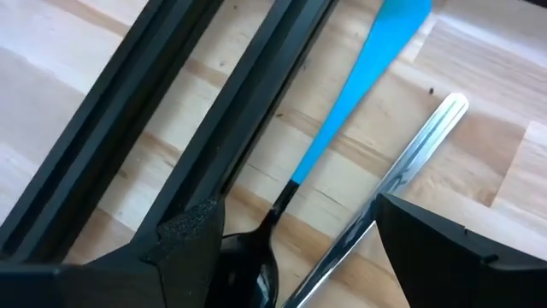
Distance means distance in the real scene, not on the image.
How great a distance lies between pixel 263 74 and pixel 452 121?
3.42 inches

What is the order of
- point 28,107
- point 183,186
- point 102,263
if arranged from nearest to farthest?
1. point 102,263
2. point 183,186
3. point 28,107

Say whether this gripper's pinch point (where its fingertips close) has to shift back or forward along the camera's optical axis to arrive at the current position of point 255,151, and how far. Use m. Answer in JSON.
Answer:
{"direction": "forward", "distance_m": 0.022}

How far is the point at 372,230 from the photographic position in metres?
0.119

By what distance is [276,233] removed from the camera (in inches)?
4.85

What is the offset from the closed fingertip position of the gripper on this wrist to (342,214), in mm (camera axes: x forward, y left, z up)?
(12, -19, -6)

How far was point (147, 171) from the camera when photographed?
5.32 inches

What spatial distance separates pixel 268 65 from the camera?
0.394 feet

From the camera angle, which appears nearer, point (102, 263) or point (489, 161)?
point (102, 263)

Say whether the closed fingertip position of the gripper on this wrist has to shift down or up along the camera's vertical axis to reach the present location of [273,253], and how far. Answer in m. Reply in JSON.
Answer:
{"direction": "down", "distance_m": 0.024}

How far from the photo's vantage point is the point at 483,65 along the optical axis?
126mm

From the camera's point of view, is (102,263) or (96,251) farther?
(96,251)

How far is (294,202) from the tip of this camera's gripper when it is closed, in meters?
0.015

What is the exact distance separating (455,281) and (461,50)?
0.110 m

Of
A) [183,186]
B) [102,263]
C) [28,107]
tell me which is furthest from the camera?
[28,107]

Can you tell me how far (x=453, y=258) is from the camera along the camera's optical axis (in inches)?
2.60

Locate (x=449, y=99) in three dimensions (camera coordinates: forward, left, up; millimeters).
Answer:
(125, -79, 26)

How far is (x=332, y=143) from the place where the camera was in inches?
5.02

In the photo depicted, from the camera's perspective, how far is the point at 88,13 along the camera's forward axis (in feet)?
0.488

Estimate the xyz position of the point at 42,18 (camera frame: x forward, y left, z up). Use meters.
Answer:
(0.153, 0.131, 0.077)

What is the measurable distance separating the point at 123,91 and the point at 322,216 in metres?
0.104

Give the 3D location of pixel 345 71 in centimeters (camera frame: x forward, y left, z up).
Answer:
(13.3, -3.4, 4.1)

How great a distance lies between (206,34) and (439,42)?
116 mm

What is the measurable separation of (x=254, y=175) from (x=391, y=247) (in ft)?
0.211

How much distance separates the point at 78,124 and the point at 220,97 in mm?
65

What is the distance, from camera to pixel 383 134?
126 mm

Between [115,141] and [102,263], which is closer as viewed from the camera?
[102,263]
